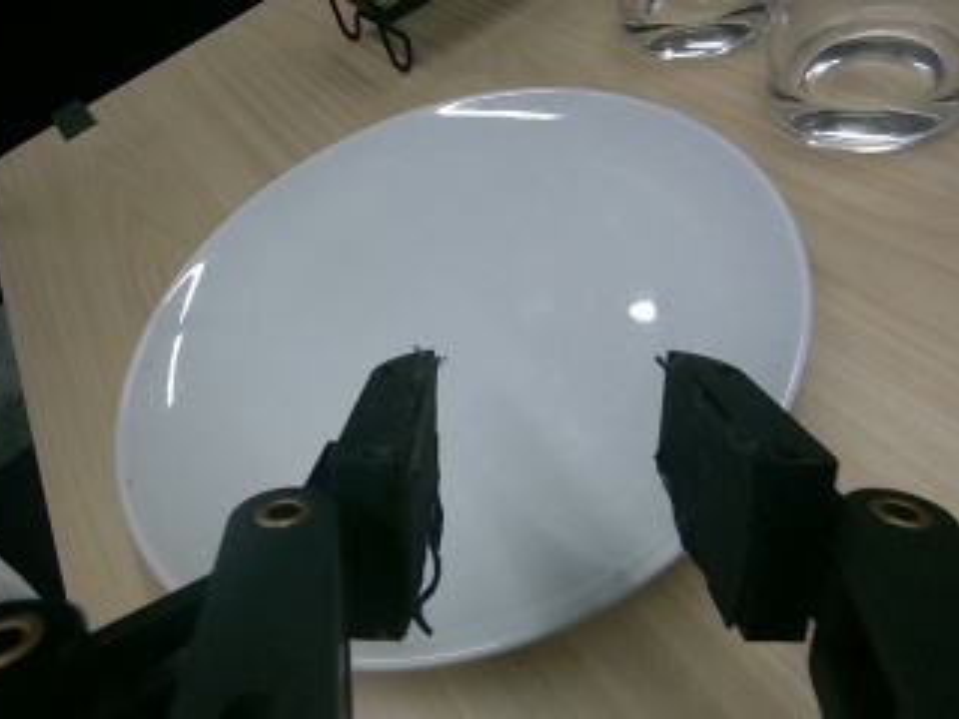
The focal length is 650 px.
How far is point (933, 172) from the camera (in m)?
0.20
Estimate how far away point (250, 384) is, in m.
0.21
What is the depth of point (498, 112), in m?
0.24
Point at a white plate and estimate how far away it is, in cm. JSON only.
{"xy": [460, 283], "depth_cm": 21.7}
